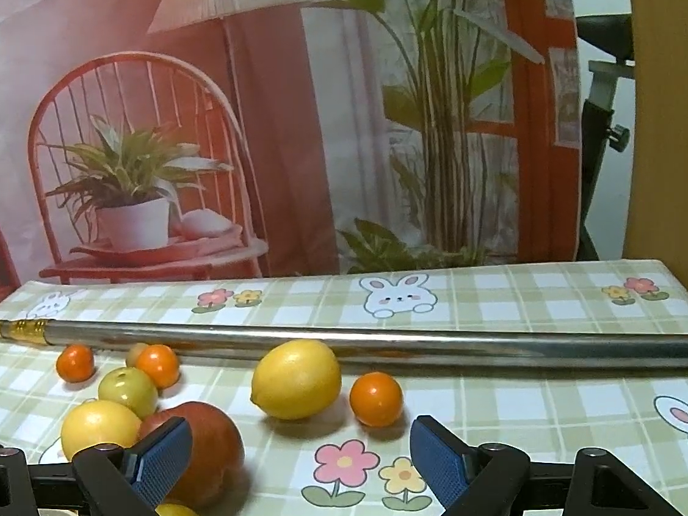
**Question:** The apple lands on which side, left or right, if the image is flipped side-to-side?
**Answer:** right

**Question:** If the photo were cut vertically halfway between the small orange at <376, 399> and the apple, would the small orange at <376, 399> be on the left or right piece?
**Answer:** right

